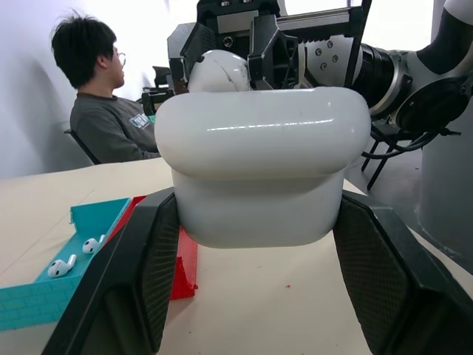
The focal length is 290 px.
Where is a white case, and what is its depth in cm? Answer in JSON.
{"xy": [259, 162], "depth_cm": 7.1}
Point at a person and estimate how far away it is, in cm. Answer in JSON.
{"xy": [100, 110], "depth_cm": 95.8}
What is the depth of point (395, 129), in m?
0.297
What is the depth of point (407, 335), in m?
0.062
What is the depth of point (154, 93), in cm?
14.9
